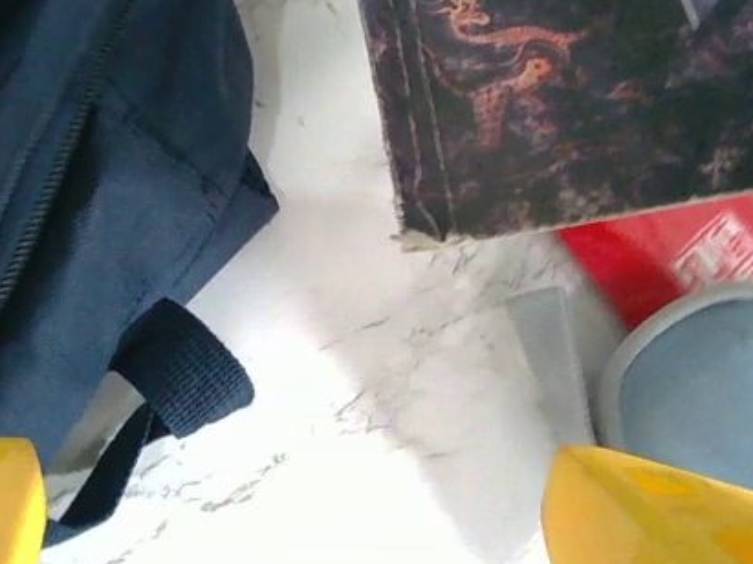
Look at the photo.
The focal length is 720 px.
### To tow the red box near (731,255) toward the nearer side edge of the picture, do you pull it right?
yes

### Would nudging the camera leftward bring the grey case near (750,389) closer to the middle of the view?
no

